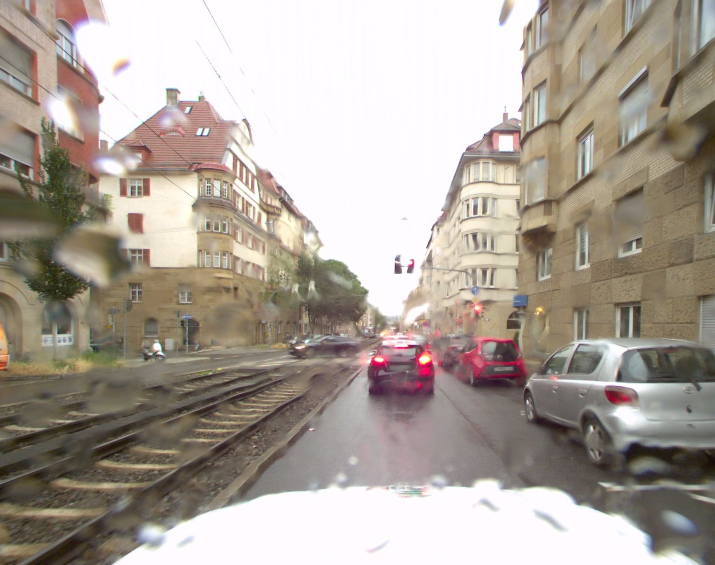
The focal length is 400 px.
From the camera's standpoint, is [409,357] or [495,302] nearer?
[409,357]

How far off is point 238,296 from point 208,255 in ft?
18.3

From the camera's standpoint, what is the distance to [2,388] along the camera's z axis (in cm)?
1219

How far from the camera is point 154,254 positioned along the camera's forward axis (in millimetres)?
39727

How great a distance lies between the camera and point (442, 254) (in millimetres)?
59451

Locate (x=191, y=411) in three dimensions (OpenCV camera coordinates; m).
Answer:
(-3.49, 2.73, 8.56)

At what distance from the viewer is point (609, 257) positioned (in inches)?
482

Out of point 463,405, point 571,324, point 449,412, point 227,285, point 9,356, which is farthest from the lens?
point 227,285

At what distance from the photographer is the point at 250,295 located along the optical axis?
46.8 meters

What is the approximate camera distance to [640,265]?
1059 centimetres

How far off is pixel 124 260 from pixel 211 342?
35.3 feet

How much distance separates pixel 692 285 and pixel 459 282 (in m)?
33.6

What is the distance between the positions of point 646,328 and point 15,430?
45.9ft

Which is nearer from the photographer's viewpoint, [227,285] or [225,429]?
[225,429]

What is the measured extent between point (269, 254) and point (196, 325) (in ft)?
51.8

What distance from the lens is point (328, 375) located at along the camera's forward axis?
16058 millimetres

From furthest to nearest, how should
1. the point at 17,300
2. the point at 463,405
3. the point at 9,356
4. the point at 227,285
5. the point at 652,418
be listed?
the point at 227,285 > the point at 17,300 > the point at 9,356 > the point at 463,405 > the point at 652,418

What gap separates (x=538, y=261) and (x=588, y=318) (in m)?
5.67

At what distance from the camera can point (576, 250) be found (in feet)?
48.9

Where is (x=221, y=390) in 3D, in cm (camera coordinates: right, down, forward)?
(-366, 293, 1101)

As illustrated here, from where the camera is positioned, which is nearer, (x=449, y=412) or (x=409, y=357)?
(x=449, y=412)

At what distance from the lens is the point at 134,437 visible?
6048 mm

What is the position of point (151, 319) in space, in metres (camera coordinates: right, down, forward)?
(-19.16, 3.64, 39.44)
